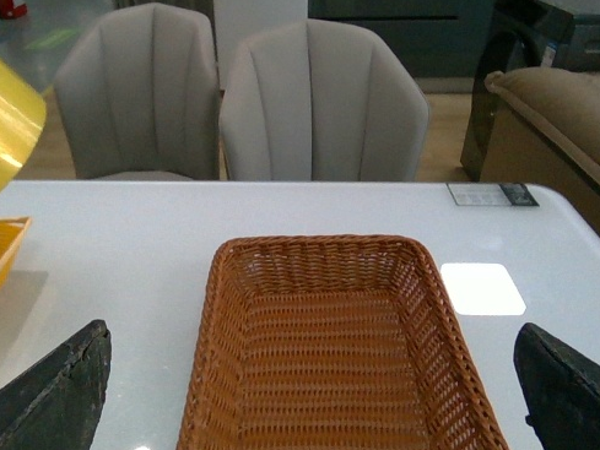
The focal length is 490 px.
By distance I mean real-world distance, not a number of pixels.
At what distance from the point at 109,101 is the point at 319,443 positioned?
4.044 ft

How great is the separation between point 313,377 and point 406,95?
0.735 m

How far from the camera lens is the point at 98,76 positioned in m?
1.326

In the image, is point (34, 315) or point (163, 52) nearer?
point (34, 315)

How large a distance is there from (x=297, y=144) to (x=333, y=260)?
606 mm

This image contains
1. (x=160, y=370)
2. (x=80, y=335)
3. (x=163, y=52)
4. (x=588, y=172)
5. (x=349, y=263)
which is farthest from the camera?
(x=163, y=52)

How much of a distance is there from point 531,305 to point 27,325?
1.945 ft

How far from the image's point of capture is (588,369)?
0.279 feet

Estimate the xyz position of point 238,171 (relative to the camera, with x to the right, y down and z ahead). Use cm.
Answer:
(-13.3, -11.6, 105.0)

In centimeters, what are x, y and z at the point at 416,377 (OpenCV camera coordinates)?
(11.4, 15.0, 48.5)

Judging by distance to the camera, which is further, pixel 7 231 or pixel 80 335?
pixel 7 231

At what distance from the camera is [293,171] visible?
45.75 inches

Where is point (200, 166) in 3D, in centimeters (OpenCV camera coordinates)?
(-27.7, -16.4, 134.9)

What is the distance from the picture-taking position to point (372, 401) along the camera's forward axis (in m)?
0.461

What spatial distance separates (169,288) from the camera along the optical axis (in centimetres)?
59.5

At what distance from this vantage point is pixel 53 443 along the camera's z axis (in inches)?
2.96

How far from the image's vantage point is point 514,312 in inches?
22.96

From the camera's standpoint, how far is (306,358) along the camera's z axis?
1.636ft

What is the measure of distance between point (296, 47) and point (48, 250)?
690 mm

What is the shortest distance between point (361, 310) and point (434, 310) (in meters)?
0.095

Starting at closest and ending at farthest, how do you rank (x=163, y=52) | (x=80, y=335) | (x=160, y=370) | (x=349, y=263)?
(x=80, y=335) < (x=160, y=370) < (x=349, y=263) < (x=163, y=52)

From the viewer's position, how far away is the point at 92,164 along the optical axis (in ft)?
4.563

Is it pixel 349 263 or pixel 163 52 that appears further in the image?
pixel 163 52
